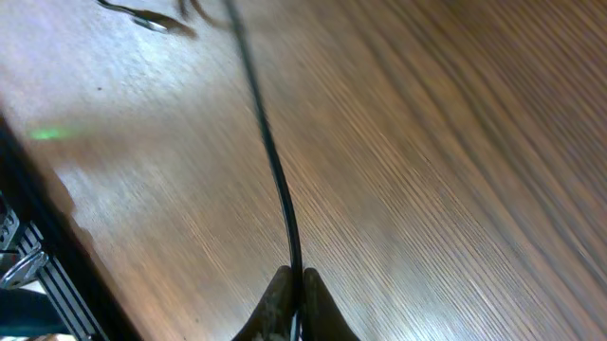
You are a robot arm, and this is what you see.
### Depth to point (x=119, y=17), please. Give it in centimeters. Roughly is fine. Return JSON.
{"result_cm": 22}

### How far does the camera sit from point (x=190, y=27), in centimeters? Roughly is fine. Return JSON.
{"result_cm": 19}

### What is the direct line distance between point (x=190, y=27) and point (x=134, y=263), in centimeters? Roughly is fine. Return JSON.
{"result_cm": 21}

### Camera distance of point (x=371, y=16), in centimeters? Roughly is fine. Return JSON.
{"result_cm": 15}

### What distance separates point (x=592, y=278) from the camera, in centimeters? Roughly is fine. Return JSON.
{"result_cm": 13}

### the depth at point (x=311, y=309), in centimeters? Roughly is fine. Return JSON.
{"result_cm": 7}

